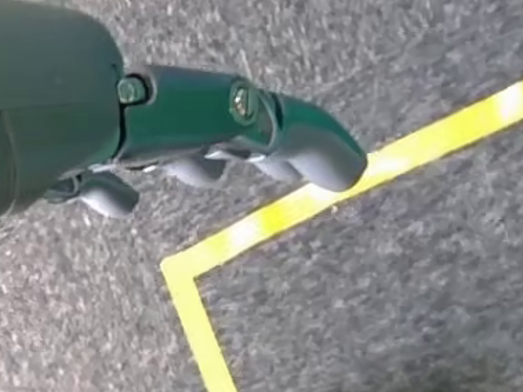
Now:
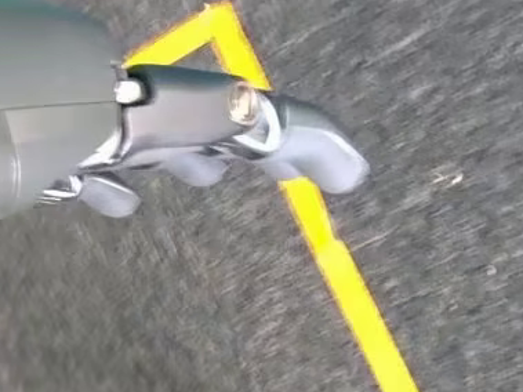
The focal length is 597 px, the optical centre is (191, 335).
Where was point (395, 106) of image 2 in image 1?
out of view
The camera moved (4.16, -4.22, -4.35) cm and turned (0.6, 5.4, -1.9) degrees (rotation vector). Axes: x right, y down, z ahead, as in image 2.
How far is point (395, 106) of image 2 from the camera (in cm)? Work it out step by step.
In image 1: out of view, so can't triangulate
Estimated depth ≈ 25.1 cm
